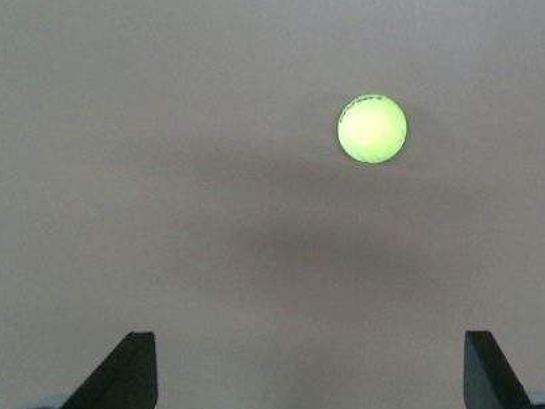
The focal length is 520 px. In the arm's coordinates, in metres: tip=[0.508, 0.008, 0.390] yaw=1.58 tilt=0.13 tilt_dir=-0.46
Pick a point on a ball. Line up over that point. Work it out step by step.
Ball: pixel (373, 128)
Going straight down, the gripper lands at: (355, 132)
Error right in the image ≈ 0.017 m
Error up in the image ≈ 0.003 m
Image right, in the arm's axes = (cos(yaw), sin(yaw)) = (cos(1.58), sin(1.58)) = (-0.009, 1.000)
Image up, in the arm's axes = (-sin(yaw), cos(yaw)) = (-1.000, -0.009)
Move = error right × image right + error up × image up = 0.017 × (-0.009, 1.000) + 0.003 × (-1.000, -0.009) = (-0.003, 0.017) m
New position = tip + move = (0.508, 0.008) + (-0.003, 0.017) = (0.505, 0.025) m
Distance to move = √((-0.003)² + 0.017²) = 0.017 m
Lined up before the move (within 0.02 m)? 0.017 < 0.02, so yes
